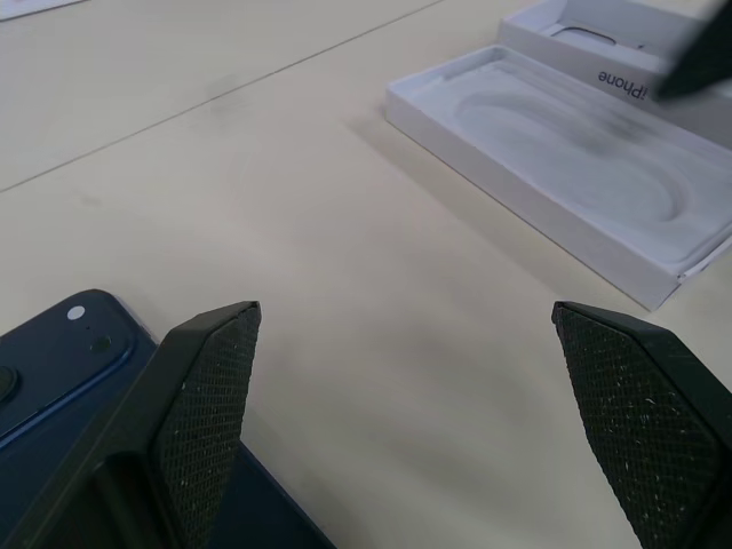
<question>How far does the camera sit from the spot at pixel (663, 447) (cm)? Number only.</question>
<answer>6.5</answer>
<question>Which is nearer to the camera, would you say: the spot at pixel (22, 397) or the spot at pixel (458, 246)?</question>
<answer>spot at pixel (22, 397)</answer>
<question>The spot at pixel (620, 419) nearer to the lens than the spot at pixel (509, 230)? (yes/no)</question>
<answer>yes</answer>
<question>What distance separates the spot at pixel (610, 416) from the camera (cm)? Number only.</question>
<answer>7.9</answer>
<question>If you stretched a string from the spot at pixel (610, 416) straight to the spot at pixel (620, 419), how long would it be (cm)? Number only.</question>
<answer>0.3</answer>
<question>Straight-line distance, the spot at pixel (22, 397) to the spot at pixel (509, 230) (cm)? Number only.</question>
<answer>19.8</answer>
<question>How much distance separates the camera from the spot at pixel (641, 370) (cm)? Number only.</question>
<answer>7.1</answer>
